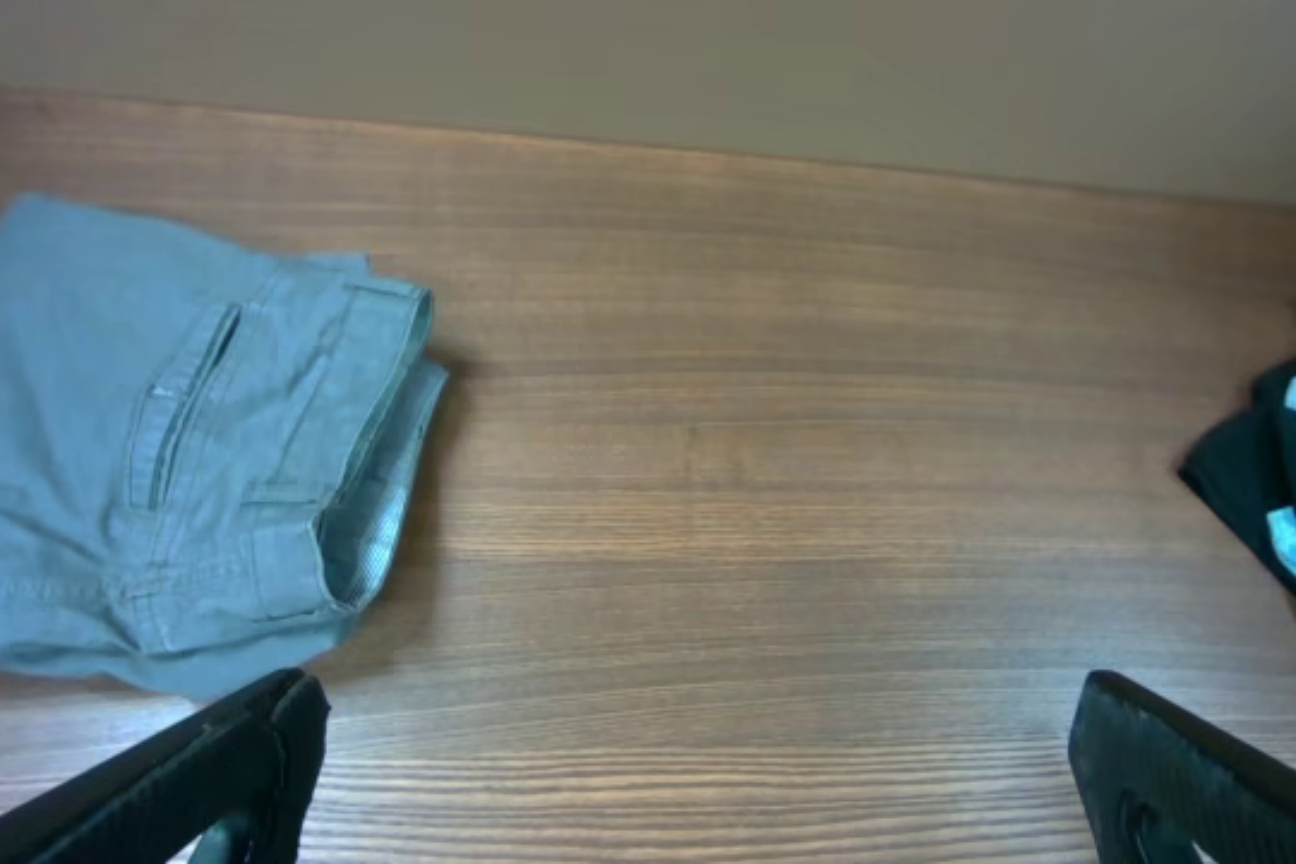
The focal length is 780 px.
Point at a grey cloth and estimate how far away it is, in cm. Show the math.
Pixel: (186, 380)
Edges: (132, 683), (214, 239)
Size in the image = √((214 - 132)² + (683 - 239)²) = 452 px
Actual size ≈ 26.4 cm
Depth = focal length × actual size / size in the image = 780 × 26.4 / 452 = 45.6 cm
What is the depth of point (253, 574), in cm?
39.2
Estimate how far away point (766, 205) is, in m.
0.69
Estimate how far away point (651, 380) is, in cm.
58.6
